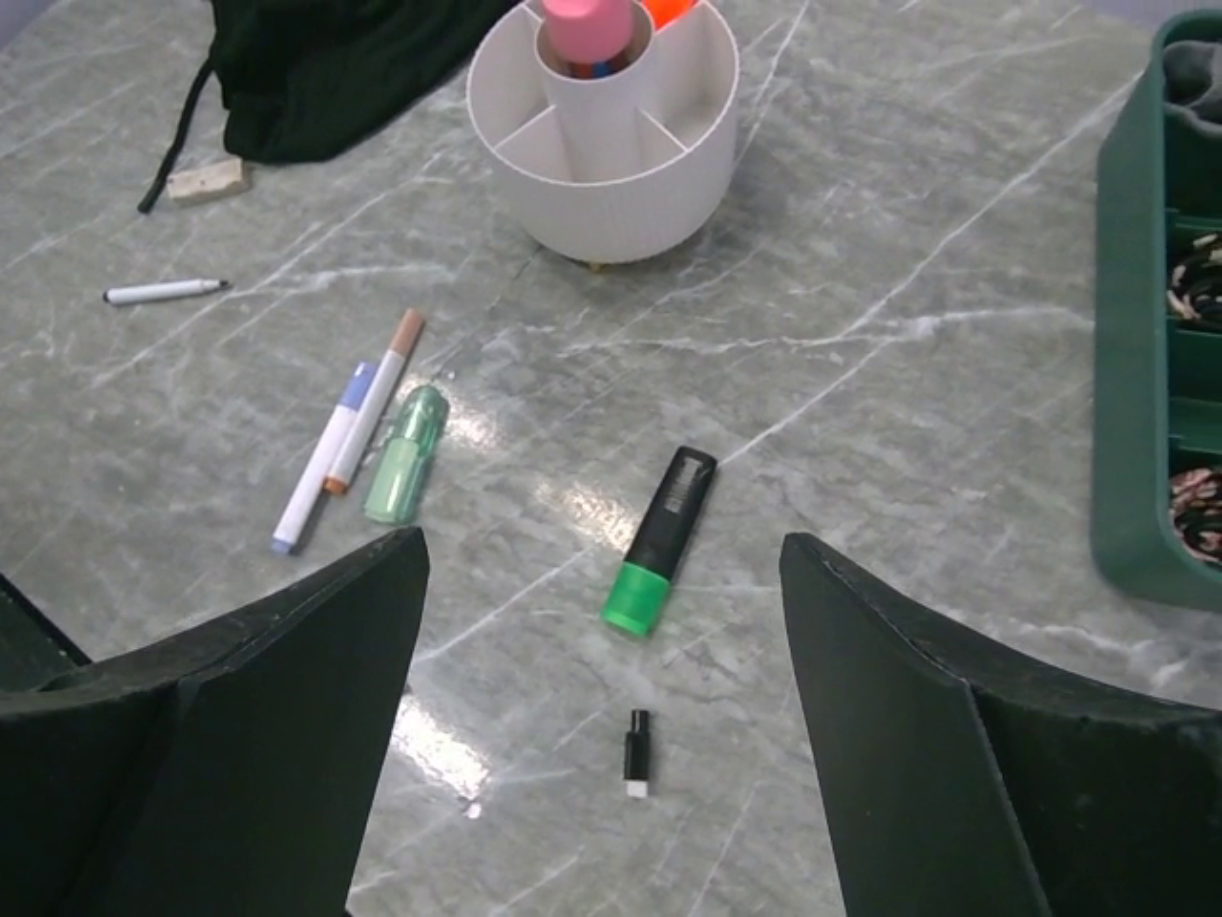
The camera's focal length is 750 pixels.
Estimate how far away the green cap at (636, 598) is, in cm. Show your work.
Physical size ≈ 3.1 cm
Edges: (624, 627), (648, 571)
Size in the image = sqrt((648 - 624)^2 + (627 - 571)^2) = 61 px
Depth = focal length * physical size / size in the image = 750 * 3.1 / 61 = 38.1 cm
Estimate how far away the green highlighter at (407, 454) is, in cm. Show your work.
Physical size ≈ 8.6 cm
Edges: (385, 521), (431, 386)
Size in the image = sqrt((431 - 385)^2 + (521 - 386)^2) = 143 px
Depth = focal length * physical size / size in the image = 750 * 8.6 / 143 = 45.1 cm
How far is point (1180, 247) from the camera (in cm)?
37.2
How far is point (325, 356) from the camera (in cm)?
47.7
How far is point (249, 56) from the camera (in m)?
0.526
